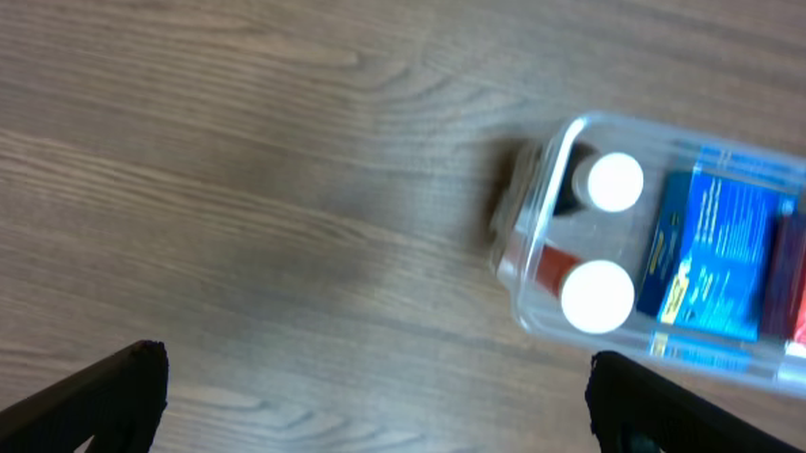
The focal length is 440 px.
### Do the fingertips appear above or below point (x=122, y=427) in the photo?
above

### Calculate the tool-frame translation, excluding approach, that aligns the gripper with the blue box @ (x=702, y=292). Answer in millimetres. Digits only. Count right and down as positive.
(236, 120)

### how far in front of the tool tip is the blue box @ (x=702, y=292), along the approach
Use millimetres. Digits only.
187

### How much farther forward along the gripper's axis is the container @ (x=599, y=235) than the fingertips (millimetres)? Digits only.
236

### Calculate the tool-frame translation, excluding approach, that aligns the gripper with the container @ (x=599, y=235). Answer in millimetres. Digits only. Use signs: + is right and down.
(177, 100)

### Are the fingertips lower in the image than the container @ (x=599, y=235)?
yes

